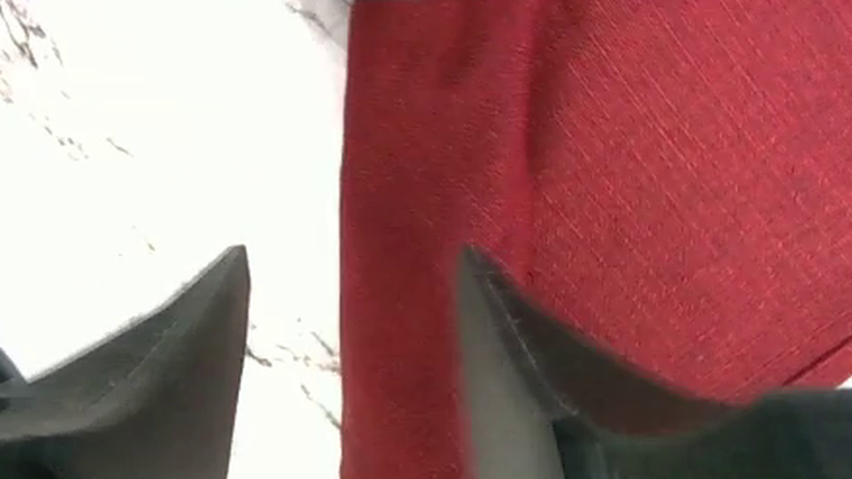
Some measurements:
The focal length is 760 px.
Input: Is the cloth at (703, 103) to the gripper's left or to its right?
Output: right
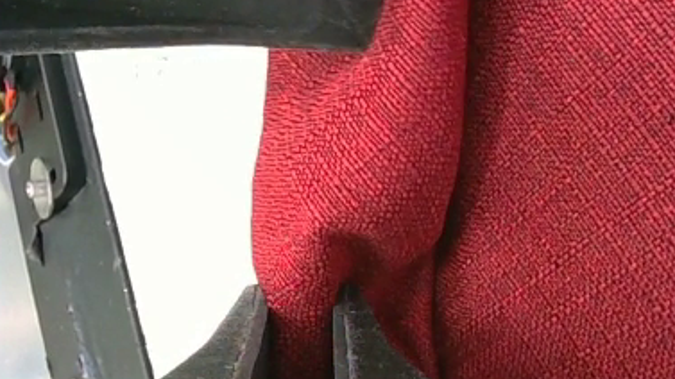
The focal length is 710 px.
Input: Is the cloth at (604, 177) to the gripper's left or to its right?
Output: right
